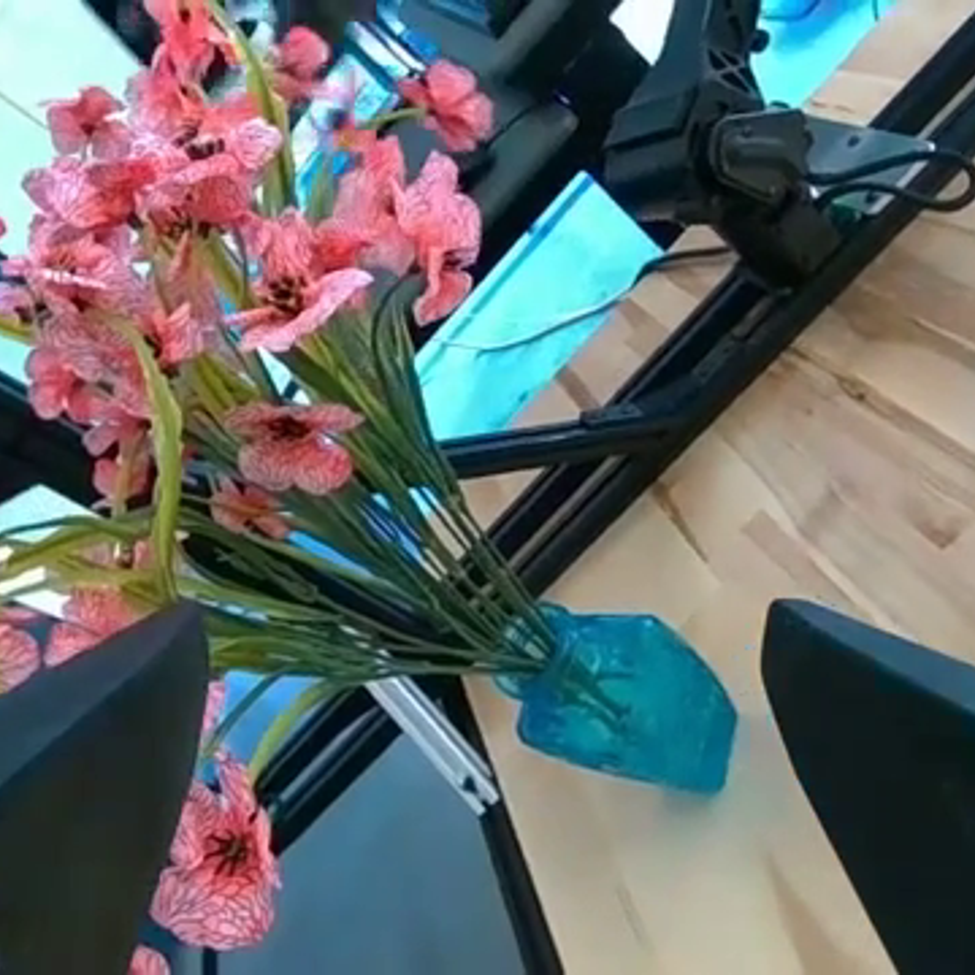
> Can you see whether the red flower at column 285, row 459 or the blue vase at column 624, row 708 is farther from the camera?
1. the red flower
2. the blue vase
2
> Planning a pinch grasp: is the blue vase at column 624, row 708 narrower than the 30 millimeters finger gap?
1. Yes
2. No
2
